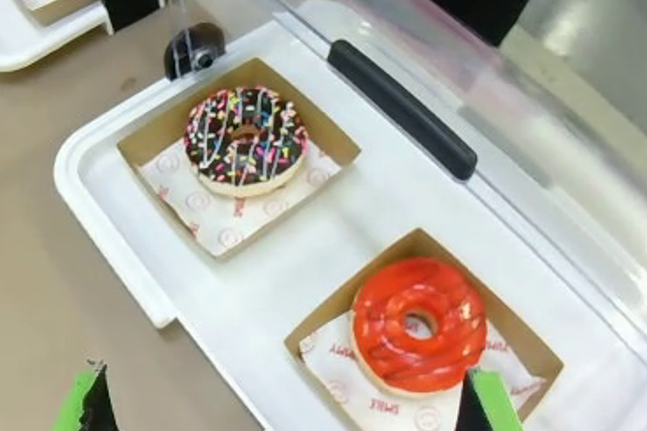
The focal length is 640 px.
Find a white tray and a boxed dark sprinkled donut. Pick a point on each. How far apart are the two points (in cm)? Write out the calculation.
White tray: at (0, 34), depth ≈ 58.8 cm
Boxed dark sprinkled donut: at (223, 212), depth ≈ 47.9 cm
Difference in the image plane ≈ 29.9 cm
Depth difference = 58.8 - 47.9 = 10.9 cm
Distance = √(difference in the image plane² + depth difference²) = √(29.9² + 10.9²) = 31.8 cm
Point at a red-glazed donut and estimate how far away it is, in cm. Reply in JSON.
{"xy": [425, 288], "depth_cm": 40.7}
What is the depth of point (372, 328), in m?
0.40
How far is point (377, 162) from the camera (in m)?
0.50
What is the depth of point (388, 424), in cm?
40.0
